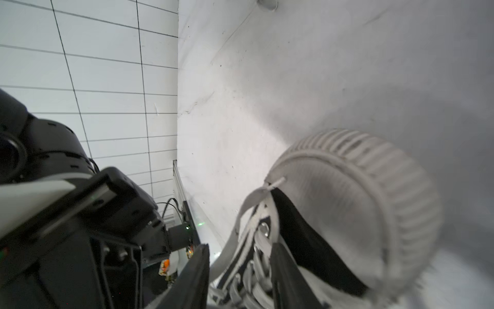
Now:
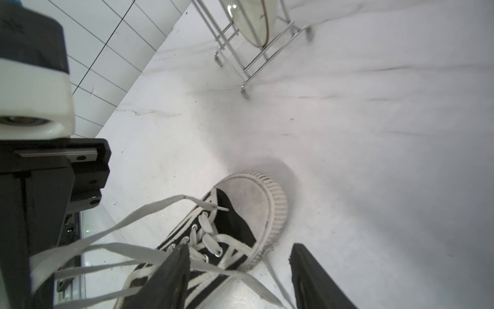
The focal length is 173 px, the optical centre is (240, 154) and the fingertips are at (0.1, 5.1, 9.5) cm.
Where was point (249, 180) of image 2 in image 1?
[315, 161]
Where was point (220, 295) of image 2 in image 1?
out of view
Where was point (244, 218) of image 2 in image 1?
[324, 237]
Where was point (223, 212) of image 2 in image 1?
[294, 224]
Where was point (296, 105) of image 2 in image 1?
out of view
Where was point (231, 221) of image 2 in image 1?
[308, 241]
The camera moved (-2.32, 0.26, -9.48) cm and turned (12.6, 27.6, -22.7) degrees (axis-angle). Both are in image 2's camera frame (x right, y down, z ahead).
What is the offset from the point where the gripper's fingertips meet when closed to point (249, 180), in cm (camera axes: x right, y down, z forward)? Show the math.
Same point in image 1: (315, 161)
Lens distortion: small
Without the rotation = (315, 161) rotated by (-12.6, -27.6, 22.7) degrees = (215, 210)
Parallax in x = 215 - 249 = -34 px
Pixels from centre = 215 - 240 = -25 px
Depth = (focal length * move right - pixels from centre * move ahead) / parallax = (173 * (-2.32) - (-25) * (-9.48)) / (-34) = (-401.36 - 237) / (-34) = -638.36 / (-34) = 18.8 cm
Right of the camera: about 1.0 cm
Down from the camera: about 2.6 cm
Offset = (right, down, depth) - fingertips = (1.0, 2.6, 18.8) - (0.1, 5.1, 9.5) = (0.9, -2.5, 9.3) cm
Is that point where the fingertips would close? no
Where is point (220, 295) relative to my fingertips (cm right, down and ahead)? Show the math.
Same point in image 1: out of view, so can't triangulate
Estimated depth: about 20.2 cm
Right of the camera: about -2.3 cm
Down from the camera: about 15.3 cm
Offset = (right, down, depth) - fingertips = (-2.3, 15.3, 20.2) - (0.1, 5.1, 9.5) = (-2.4, 10.2, 10.7) cm
Is that point where the fingertips would close? no
